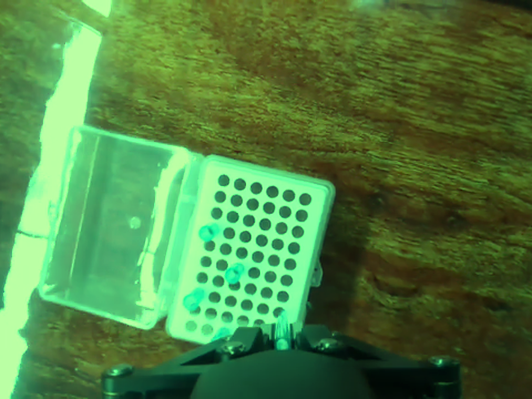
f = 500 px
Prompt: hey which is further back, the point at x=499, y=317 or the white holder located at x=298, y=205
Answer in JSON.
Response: {"value": "point at x=499, y=317"}

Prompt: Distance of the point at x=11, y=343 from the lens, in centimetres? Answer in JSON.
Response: {"value_cm": 39.5}

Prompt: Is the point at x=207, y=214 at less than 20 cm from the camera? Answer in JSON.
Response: {"value": false}

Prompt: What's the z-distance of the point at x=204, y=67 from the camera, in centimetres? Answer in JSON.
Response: {"value_cm": 36.9}

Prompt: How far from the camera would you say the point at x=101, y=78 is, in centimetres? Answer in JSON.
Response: {"value_cm": 37.6}

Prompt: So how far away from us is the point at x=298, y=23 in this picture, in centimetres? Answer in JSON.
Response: {"value_cm": 36.1}

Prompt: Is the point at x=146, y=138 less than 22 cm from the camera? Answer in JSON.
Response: {"value": false}

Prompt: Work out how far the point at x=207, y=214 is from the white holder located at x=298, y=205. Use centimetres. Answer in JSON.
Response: {"value_cm": 5.7}

